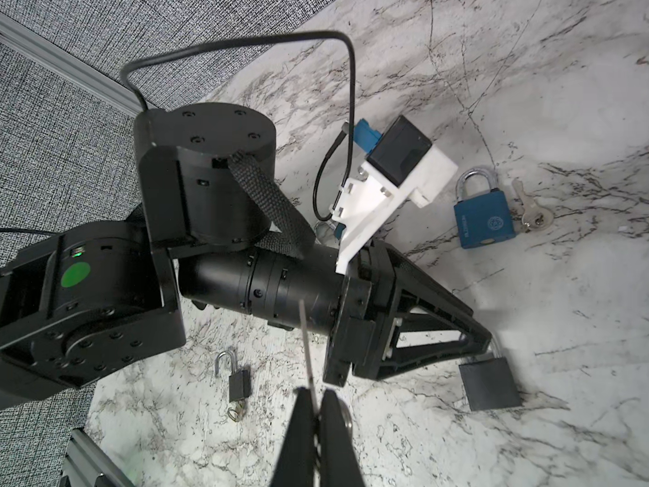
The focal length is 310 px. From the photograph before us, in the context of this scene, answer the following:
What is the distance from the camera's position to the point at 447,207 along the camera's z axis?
271 millimetres

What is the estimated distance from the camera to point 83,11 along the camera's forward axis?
58.9 cm

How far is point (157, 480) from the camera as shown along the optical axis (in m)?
0.433

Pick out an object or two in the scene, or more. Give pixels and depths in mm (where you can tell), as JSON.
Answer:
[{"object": "key ring", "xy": [235, 414]}, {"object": "blue padlock", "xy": [485, 221], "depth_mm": 233}, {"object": "spare key", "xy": [528, 214], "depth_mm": 227}, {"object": "larger black padlock", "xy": [492, 383], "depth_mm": 209}]

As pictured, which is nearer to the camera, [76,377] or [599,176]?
[76,377]

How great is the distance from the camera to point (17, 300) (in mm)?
167

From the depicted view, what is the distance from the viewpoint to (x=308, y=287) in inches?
7.36

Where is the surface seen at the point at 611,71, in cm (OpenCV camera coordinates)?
(20.7, -11.6, 21.9)

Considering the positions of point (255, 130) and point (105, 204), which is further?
point (105, 204)

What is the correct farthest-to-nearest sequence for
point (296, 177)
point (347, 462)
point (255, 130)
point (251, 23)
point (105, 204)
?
point (105, 204) > point (251, 23) > point (296, 177) > point (255, 130) > point (347, 462)

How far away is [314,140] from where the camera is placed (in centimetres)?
41.2

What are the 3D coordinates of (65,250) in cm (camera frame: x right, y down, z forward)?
(-15.1, 0.3, 17.7)

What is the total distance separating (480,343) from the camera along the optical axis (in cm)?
20.2

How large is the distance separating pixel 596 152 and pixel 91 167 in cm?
94.0

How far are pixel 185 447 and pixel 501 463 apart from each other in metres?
0.384

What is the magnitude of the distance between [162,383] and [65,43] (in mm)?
726

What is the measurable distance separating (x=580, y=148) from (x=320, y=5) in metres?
0.482

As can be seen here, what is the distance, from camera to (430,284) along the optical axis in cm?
21.2
